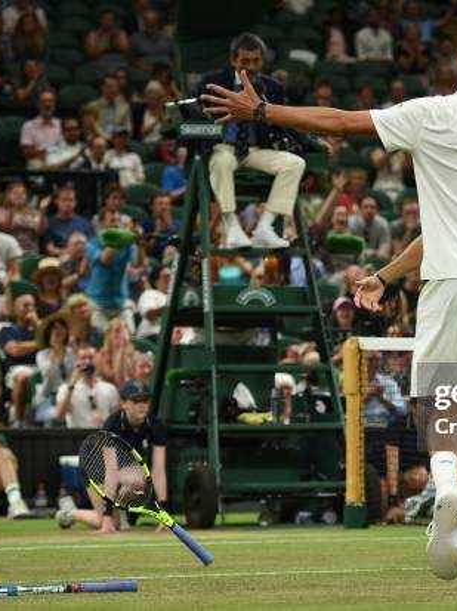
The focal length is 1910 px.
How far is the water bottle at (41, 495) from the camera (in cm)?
1893.8
